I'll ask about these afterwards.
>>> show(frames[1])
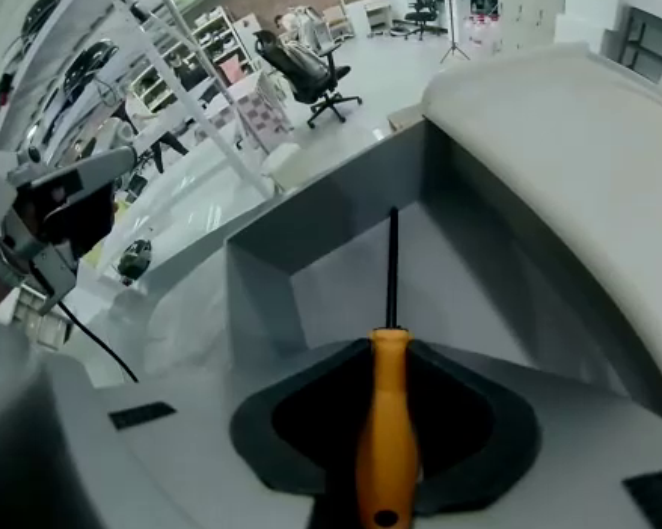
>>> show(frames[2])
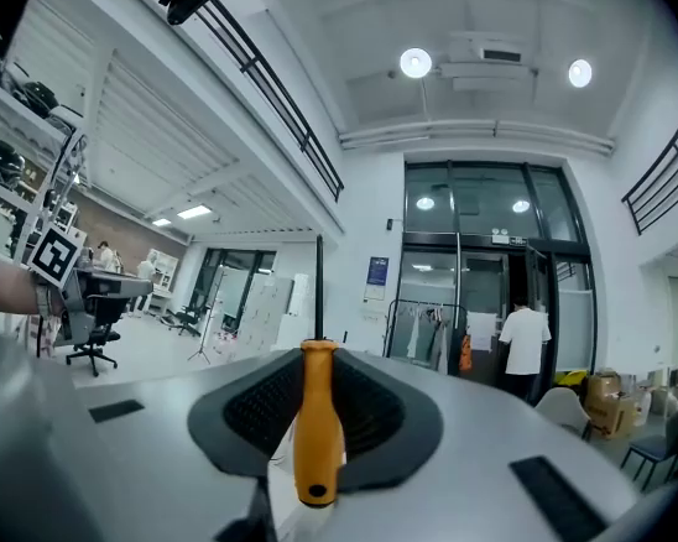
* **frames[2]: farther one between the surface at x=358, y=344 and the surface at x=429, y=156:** the surface at x=429, y=156
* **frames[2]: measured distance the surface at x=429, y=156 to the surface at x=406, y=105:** 1.28m
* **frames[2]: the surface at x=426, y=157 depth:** 3.39m
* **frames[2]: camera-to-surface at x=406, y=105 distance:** 3.14m
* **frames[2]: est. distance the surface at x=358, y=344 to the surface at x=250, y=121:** 3.00m
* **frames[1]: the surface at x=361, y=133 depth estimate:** 1.90m
